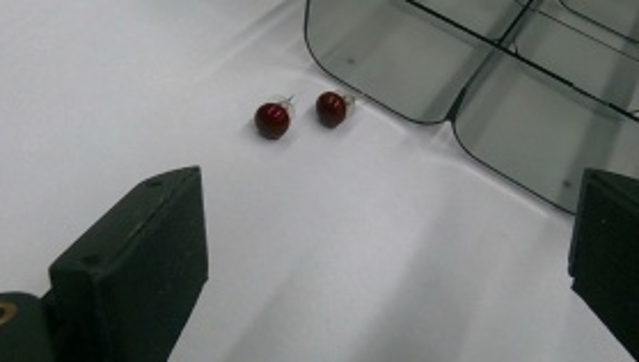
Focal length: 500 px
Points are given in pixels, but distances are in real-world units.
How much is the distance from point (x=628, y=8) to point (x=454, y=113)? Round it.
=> Roughly 15 cm.
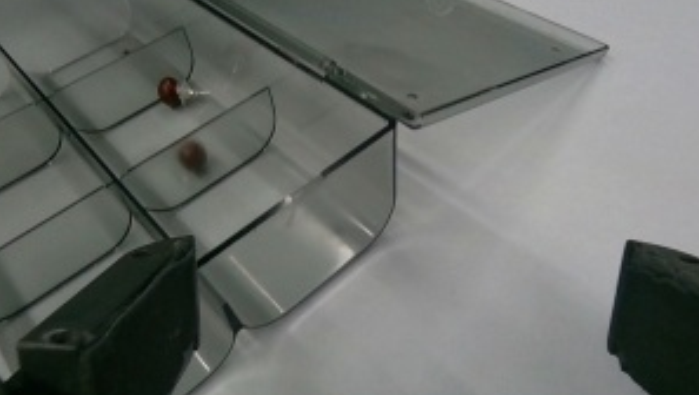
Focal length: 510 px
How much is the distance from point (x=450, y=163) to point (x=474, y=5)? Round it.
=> Roughly 10 cm.
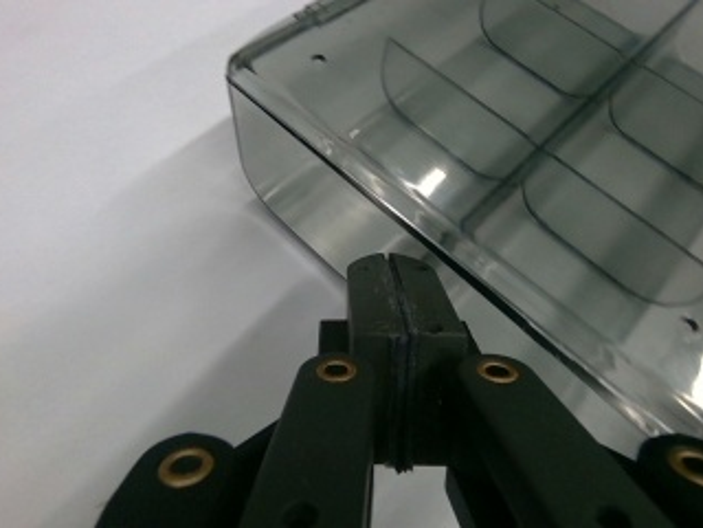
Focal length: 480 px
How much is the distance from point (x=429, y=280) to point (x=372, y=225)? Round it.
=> Roughly 5 cm.
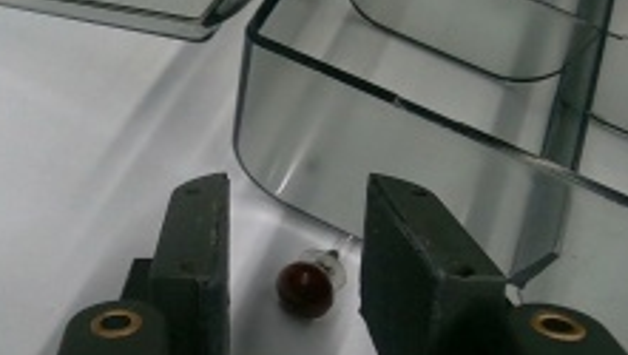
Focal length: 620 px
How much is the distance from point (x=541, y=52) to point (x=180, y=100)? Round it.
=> Roughly 9 cm.
